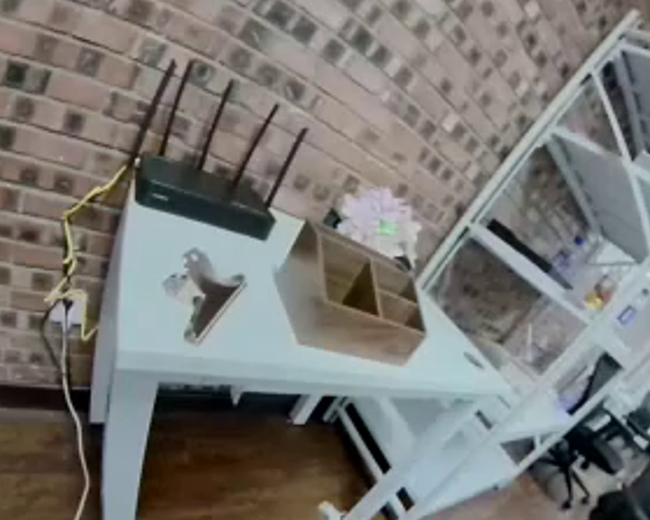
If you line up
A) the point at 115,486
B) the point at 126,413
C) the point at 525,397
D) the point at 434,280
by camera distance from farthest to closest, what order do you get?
the point at 434,280
the point at 525,397
the point at 115,486
the point at 126,413

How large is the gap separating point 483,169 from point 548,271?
1.340 feet

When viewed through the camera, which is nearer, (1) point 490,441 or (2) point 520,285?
(1) point 490,441

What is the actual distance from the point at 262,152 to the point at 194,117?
6.61 inches

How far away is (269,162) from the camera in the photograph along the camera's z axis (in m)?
0.888

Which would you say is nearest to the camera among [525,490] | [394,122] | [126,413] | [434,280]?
[126,413]

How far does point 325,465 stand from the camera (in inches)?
44.84

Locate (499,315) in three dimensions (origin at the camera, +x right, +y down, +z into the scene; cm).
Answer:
(85.2, 24.1, 158.6)

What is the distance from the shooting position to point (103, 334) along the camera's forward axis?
2.742 feet

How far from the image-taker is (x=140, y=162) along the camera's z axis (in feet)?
2.066

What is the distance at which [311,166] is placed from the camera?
93.0 centimetres

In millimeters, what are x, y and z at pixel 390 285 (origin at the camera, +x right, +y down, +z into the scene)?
(106, 40, 579)

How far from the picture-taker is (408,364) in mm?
553

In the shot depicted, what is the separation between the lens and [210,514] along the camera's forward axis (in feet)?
2.672

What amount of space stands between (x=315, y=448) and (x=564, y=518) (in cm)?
168.9

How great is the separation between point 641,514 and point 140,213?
1.529m

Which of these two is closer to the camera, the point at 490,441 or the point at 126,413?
the point at 126,413

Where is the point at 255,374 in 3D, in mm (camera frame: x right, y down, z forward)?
(-79, 120, 375)

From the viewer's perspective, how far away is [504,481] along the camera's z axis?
3.987 feet

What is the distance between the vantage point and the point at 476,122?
102.3 centimetres

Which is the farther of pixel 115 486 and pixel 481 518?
pixel 481 518

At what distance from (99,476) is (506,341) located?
189.3 centimetres

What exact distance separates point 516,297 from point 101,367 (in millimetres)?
1668
